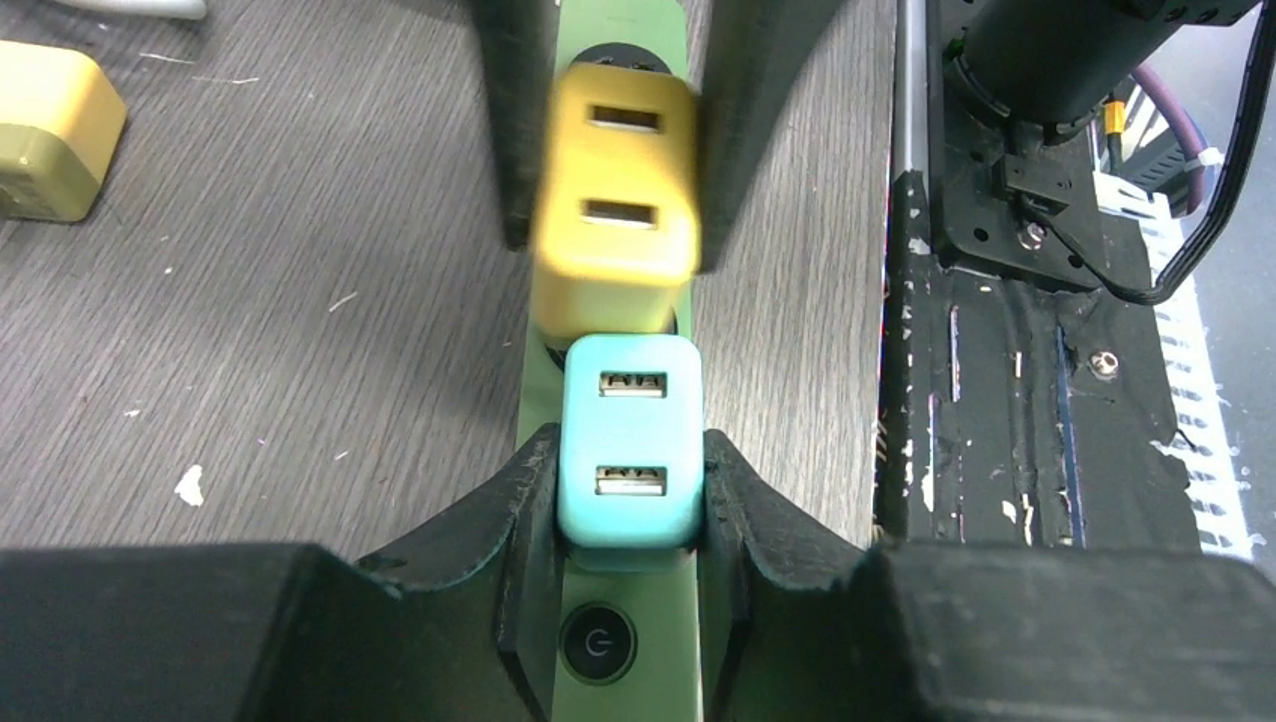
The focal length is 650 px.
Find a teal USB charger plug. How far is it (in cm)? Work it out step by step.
Location: (631, 450)
Edge pixels: (560, 452), (703, 452)
Span in pixels = 703 − 560 = 143 px
Actual span ≈ 2.5 cm
Depth = focal length × actual span / span in pixels = 650 × 2.5 / 143 = 11.4 cm
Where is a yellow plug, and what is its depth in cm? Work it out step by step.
Location: (63, 112)
Edge pixels: (63, 50), (63, 220)
Span in pixels = 220 − 50 = 170 px
Actual span ≈ 4.9 cm
Depth = focal length × actual span / span in pixels = 650 × 4.9 / 170 = 18.7 cm
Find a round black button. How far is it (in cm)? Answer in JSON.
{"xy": [599, 640], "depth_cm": 14.5}
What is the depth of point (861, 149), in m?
0.265
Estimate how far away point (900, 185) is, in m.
0.264
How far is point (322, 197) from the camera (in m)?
0.211
